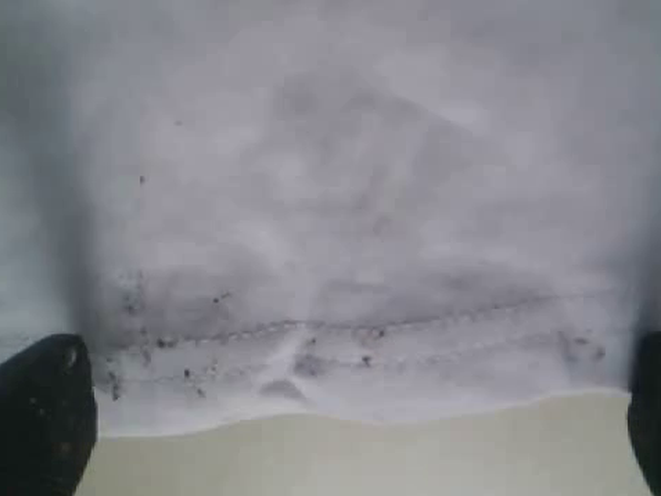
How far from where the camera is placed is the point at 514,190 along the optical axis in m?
0.12

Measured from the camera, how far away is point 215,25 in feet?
0.36

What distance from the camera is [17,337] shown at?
0.437ft

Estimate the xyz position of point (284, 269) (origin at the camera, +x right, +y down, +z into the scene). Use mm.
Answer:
(-8, 4, 125)

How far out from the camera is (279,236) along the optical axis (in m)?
0.12

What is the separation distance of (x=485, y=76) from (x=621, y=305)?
0.05 meters

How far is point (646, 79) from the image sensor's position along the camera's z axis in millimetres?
107

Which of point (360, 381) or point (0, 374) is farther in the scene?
point (360, 381)

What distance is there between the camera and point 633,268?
12.0 cm

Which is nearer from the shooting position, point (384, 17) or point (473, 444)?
point (384, 17)

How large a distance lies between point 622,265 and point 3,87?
11.0 cm

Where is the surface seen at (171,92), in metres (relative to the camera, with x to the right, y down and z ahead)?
(-0.027, -0.026, 0.114)

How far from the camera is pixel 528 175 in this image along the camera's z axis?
115mm

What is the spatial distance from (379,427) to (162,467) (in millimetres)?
44

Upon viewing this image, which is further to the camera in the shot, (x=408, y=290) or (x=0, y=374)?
(x=408, y=290)

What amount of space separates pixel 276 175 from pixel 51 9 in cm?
4.4

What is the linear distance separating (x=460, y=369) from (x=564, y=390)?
0.02 metres

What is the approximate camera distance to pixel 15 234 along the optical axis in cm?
12.5

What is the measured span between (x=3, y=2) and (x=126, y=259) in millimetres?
47

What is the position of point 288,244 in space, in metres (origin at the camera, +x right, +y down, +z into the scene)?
(-0.007, -0.001, 0.123)

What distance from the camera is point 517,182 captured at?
0.12m
